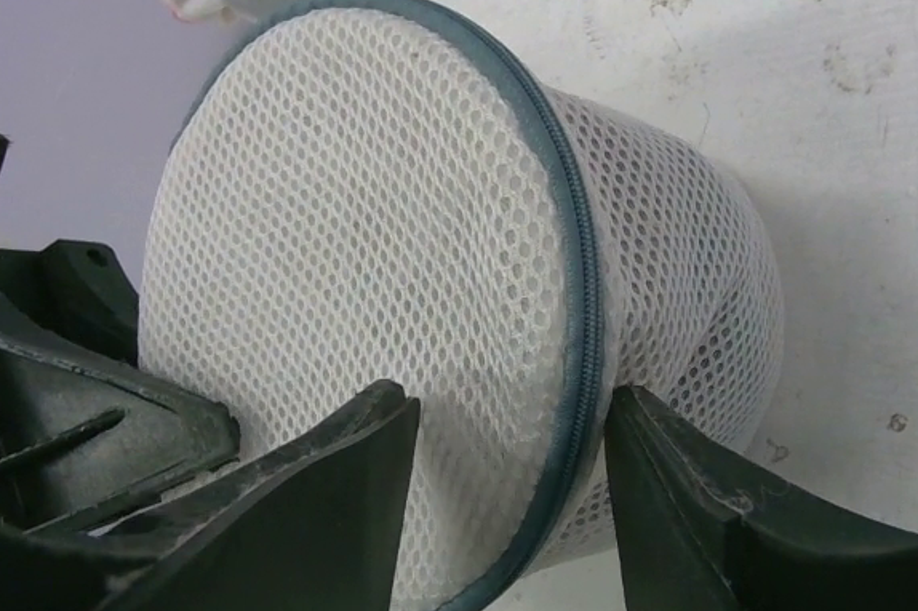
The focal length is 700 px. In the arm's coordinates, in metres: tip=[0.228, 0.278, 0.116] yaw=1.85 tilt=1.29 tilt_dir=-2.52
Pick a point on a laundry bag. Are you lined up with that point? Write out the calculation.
Laundry bag: pixel (429, 227)
Spot straight below the gripper: (507, 395)
Error right in the image ≈ -0.001 m
Error up in the image ≈ 0.034 m
Image right, in the arm's axes = (cos(yaw), sin(yaw)) = (cos(1.85), sin(1.85)) = (-0.276, 0.961)
Image up, in the arm's axes = (-sin(yaw), cos(yaw)) = (-0.961, -0.276)
Move = error right × image right + error up × image up = -0.001 × (-0.276, 0.961) + 0.034 × (-0.961, -0.276) = (-0.032, -0.010) m
Goal = tip + move = (0.228, 0.278) + (-0.032, -0.010) = (0.196, 0.268) m
Length of the move = √((-0.032)² + (-0.010)²) = 0.034 m
Lined up (within 0.02 m)? 0.034 ≥ 0.02, so no
